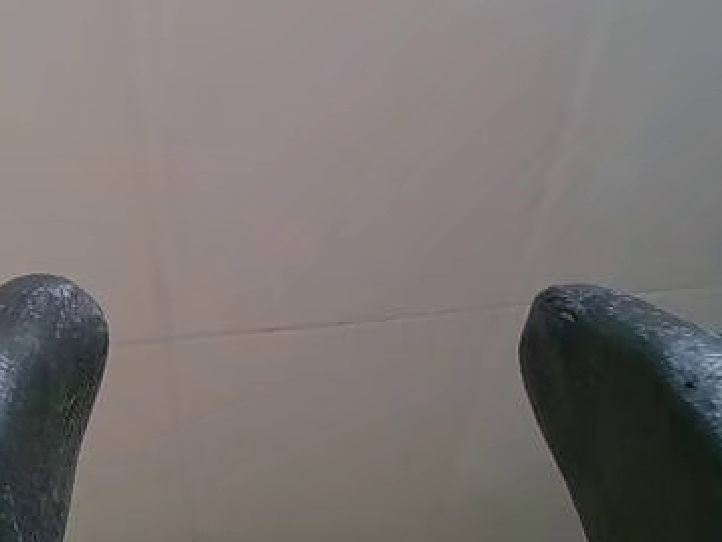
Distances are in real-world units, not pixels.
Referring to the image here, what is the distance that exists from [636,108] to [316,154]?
0.475 feet

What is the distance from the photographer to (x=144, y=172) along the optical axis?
0.35 meters

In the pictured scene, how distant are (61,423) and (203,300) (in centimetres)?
34.6

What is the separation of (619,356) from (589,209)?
35.6cm

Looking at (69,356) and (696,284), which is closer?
(69,356)

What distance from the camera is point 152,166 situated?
35.1 centimetres

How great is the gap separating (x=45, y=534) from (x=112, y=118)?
0.28 m

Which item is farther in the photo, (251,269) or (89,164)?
(251,269)

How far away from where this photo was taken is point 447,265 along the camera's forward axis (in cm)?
44.0

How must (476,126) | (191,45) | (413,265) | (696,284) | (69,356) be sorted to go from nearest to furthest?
(69,356) → (191,45) → (476,126) → (413,265) → (696,284)

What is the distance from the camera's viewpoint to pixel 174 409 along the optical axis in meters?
0.49

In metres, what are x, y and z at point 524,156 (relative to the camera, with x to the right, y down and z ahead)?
(0.075, -0.053, 0.390)

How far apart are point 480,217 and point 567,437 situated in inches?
12.75

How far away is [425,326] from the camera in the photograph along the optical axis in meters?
0.47

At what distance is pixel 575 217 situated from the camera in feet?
1.41

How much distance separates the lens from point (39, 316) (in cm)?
8.4

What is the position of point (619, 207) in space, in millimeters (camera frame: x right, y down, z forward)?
(129, -33, 430)

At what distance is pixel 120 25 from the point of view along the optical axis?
0.30 metres

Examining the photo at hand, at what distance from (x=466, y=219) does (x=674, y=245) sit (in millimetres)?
125

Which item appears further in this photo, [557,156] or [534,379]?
[557,156]

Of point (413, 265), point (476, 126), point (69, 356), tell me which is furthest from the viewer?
point (413, 265)

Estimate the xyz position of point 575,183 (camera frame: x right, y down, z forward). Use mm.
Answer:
(102, -43, 410)

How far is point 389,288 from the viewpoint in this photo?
1.457ft
